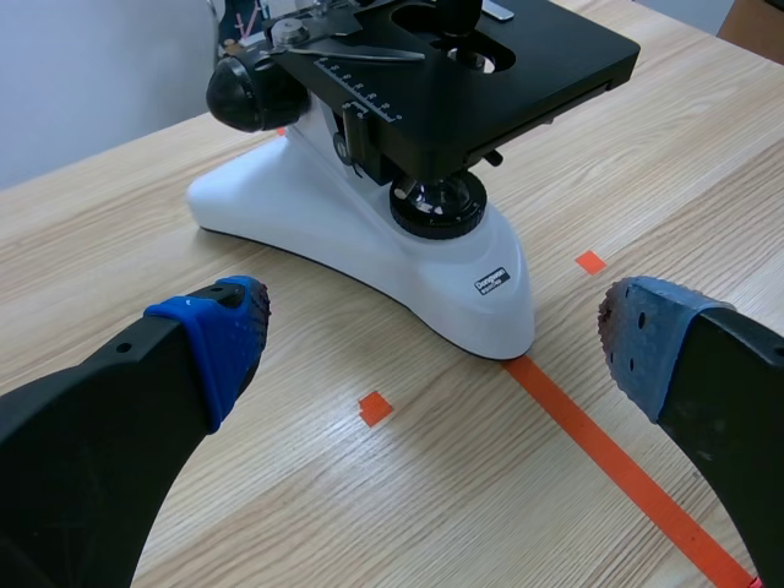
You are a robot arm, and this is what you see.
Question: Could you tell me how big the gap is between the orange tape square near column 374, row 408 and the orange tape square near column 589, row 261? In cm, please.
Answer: 19.7

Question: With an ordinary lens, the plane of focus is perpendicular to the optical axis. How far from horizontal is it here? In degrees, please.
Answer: 37

